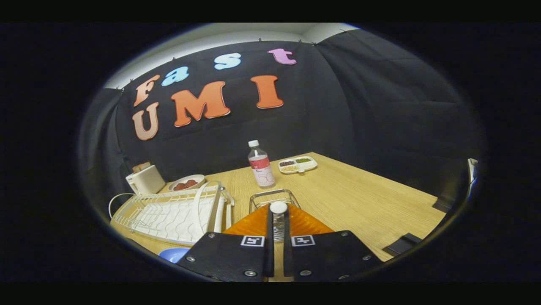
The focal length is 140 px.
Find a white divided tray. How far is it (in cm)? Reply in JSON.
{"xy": [299, 166], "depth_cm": 56.1}
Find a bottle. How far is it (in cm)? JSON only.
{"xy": [258, 158], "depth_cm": 41.4}
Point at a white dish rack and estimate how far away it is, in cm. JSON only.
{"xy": [173, 216], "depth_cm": 30.0}
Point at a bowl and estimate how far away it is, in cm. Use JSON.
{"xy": [198, 177], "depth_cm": 62.0}
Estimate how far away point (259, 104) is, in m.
0.702
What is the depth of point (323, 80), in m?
0.714
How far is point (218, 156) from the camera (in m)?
0.722
